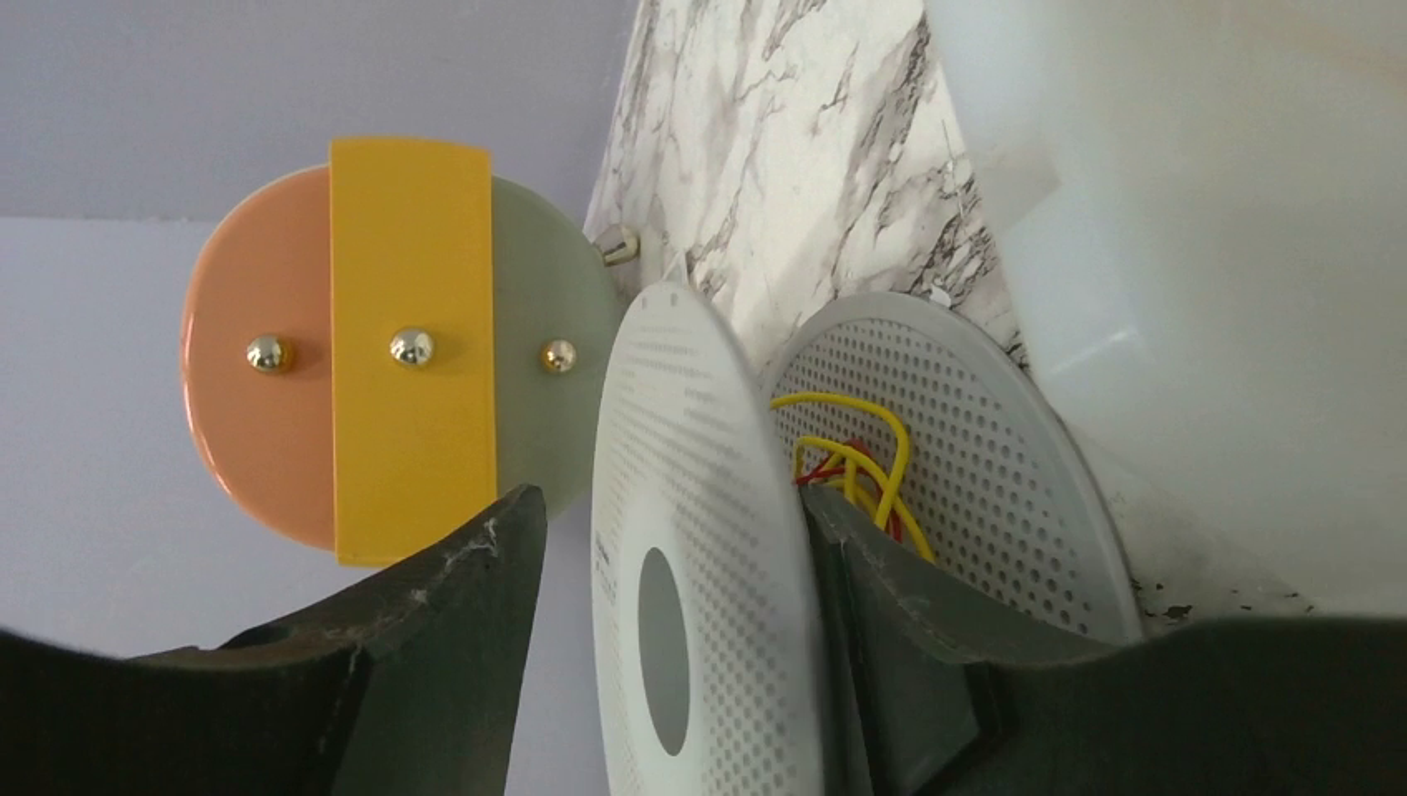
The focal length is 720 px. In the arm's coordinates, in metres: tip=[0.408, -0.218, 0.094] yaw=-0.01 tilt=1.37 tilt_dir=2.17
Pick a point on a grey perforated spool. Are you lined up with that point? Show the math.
Grey perforated spool: at (999, 493)
Going straight down, the gripper lands at: (707, 496)
Offset right in the image ~ 0.010 m
Offset up in the image ~ -0.001 m
Image right, in the arm's axes = (cos(yaw), sin(yaw)) = (cos(-0.01), sin(-0.01)) = (1.000, -0.010)
Image up, in the arm's axes = (-sin(yaw), cos(yaw)) = (0.010, 1.000)
Move = offset right * image right + offset up * image up = 0.010 * (1.000, -0.010) + (-0.001) * (0.010, 1.000) = (0.010, -0.001) m
New position = tip + move = (0.408, -0.218) + (0.010, -0.001) = (0.418, -0.219) m
Distance to move = sqrt(0.010**2 + (-0.001)**2) = 0.010 m
Lined up (within 0.02 m)? 0.010 < 0.02, so yes
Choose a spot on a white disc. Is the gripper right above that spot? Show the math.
White disc: at (710, 650)
Going straight down, the gripper lands at: (707, 496)
Offset right in the image ~ -0.002 m
Offset up in the image ~ -0.033 m
Image right, in the arm's axes = (cos(yaw), sin(yaw)) = (cos(-0.01), sin(-0.01)) = (1.000, -0.010)
Image up, in the arm's axes = (-sin(yaw), cos(yaw)) = (0.010, 1.000)
Move = offset right * image right + offset up * image up = -0.002 * (1.000, -0.010) + (-0.033) * (0.010, 1.000) = (-0.002, -0.033) m
New position = tip + move = (0.408, -0.218) + (-0.002, -0.033) = (0.406, -0.251) m
Distance to move = sqrt((-0.002)**2 + (-0.033)**2) = 0.033 m
Lined up (within 0.02 m)? 0.033 >= 0.02, so no
